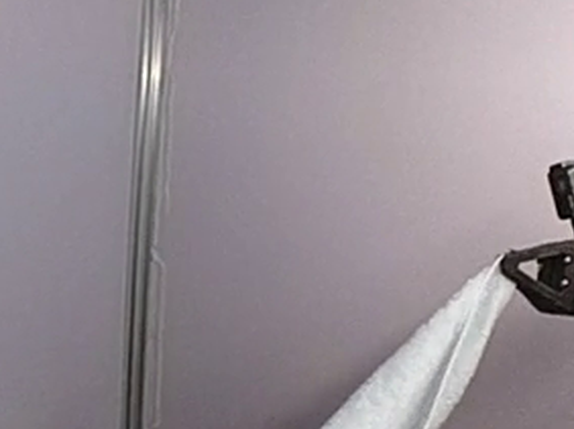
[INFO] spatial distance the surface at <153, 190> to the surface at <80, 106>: 20.7 centimetres
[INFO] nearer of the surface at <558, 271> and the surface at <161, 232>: The surface at <558, 271>
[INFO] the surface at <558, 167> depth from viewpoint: 62.4 centimetres
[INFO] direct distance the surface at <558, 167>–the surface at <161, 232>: 73.0 centimetres
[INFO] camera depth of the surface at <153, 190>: 116.7 centimetres
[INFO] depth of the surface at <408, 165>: 96.9 centimetres
